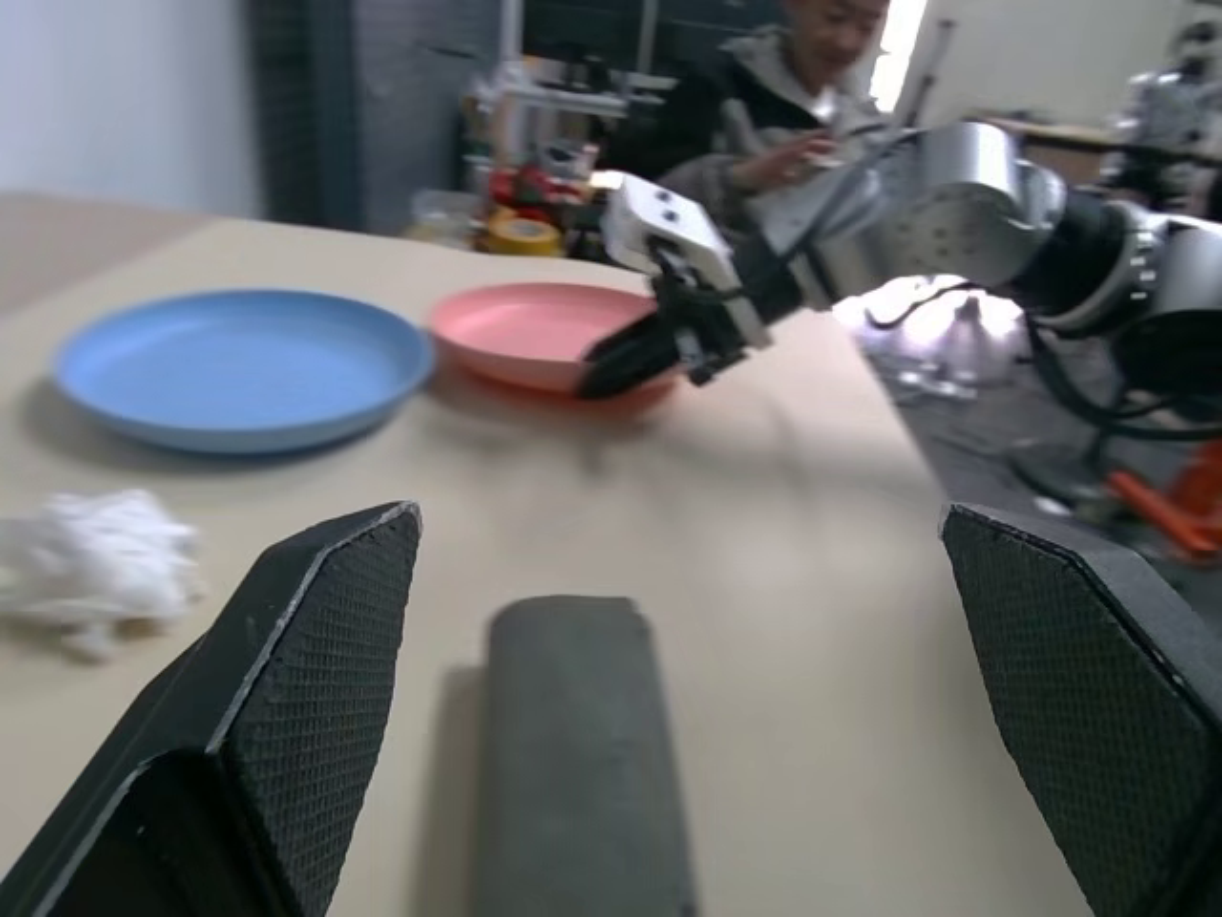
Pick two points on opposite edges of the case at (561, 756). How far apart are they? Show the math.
Real size ~ 5.8 cm
Edges: (478, 756), (674, 756)
Size in pixels = 674 - 478 = 196 px
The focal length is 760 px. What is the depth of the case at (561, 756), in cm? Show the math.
Distance = focal length * real size / size in pixels = 760 * 5.8 / 196 = 22.5 cm
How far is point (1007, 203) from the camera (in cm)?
35.0
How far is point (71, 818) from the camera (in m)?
0.05
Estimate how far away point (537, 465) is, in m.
0.41
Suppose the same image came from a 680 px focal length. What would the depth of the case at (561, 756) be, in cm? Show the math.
Distance = focal length * real size / size in pixels = 680 * 5.8 / 196 = 20.1 cm
